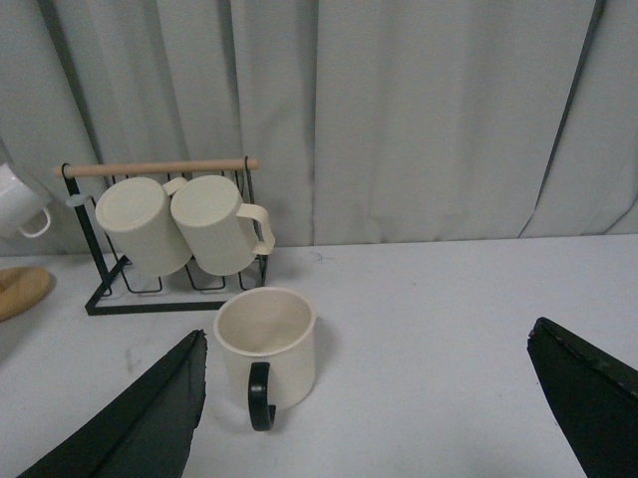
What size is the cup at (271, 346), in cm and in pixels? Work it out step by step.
Real span ≈ 11.9 cm
Edges: (253, 289), (290, 406)
Span in the image = √((290 − 253)² + (406 − 289)²) = 123 px
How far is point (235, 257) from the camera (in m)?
0.462
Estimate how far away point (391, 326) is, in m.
0.481
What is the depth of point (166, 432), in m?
0.078
